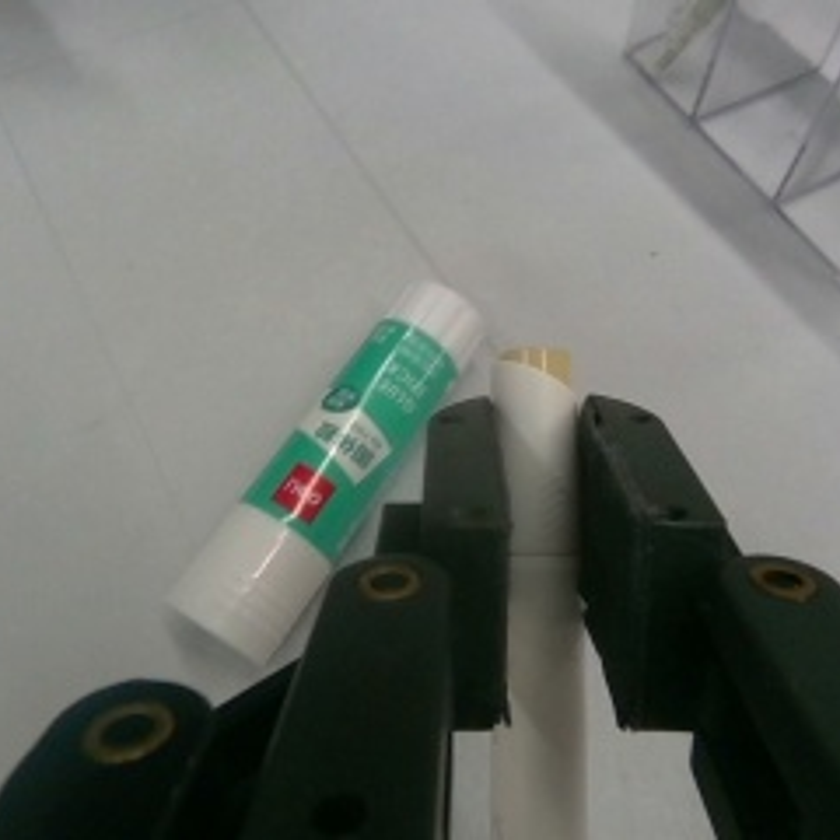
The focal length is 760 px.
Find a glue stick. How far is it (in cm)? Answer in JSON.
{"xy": [253, 579], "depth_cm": 15.4}
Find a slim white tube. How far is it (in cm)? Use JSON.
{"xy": [540, 743], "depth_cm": 8.5}
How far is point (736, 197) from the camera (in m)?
0.239
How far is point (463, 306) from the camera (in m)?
0.190
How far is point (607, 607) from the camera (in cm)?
8.1
